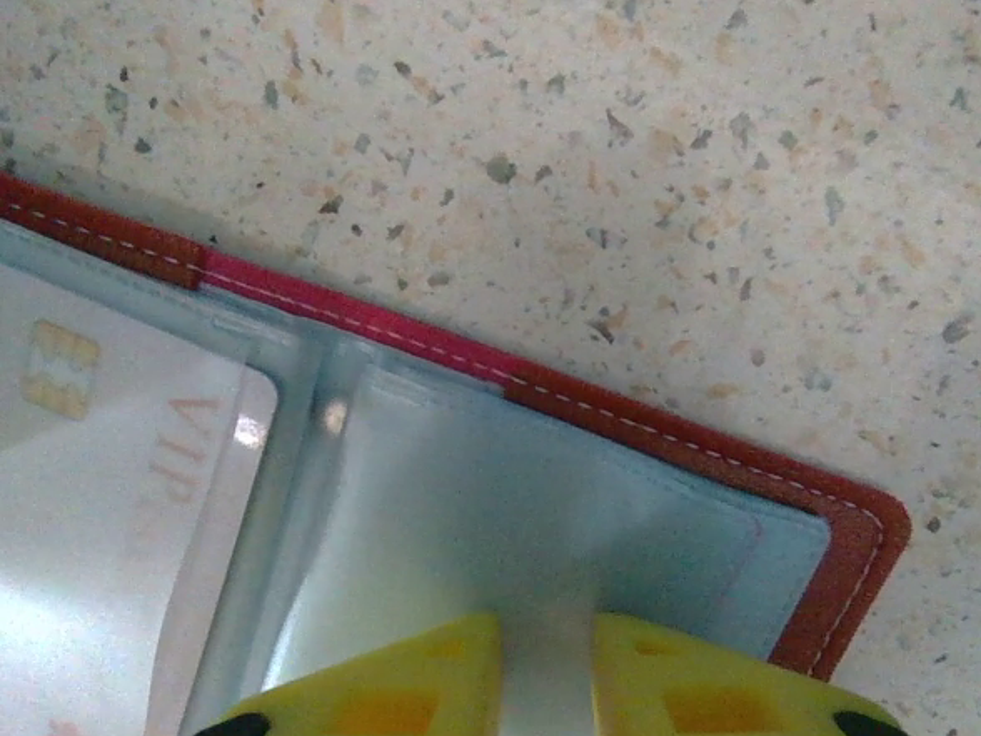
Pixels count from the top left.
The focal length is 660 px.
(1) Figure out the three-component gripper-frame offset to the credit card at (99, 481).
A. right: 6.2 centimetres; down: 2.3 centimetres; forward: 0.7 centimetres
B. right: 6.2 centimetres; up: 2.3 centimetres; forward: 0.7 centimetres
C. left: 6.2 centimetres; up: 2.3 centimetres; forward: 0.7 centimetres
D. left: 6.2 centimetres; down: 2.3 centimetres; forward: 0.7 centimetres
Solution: C. left: 6.2 centimetres; up: 2.3 centimetres; forward: 0.7 centimetres
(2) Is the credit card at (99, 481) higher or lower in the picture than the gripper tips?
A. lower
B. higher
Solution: B. higher
